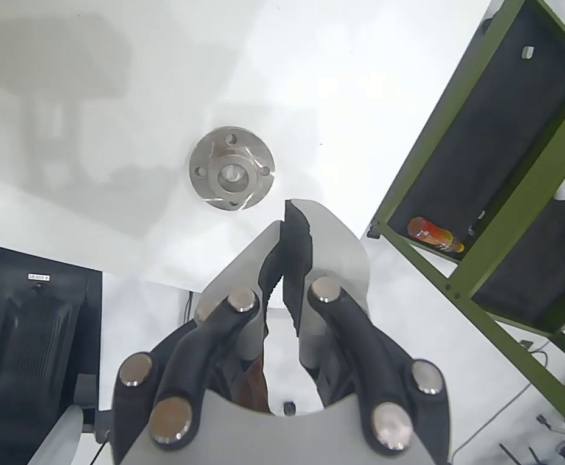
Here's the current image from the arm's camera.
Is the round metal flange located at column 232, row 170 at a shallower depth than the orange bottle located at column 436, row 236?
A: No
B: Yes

B

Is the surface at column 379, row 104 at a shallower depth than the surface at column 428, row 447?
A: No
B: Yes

A

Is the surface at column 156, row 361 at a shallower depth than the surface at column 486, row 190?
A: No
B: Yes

B

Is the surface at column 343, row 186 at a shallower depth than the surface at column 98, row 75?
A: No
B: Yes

A

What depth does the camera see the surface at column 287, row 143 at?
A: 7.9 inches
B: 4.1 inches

A

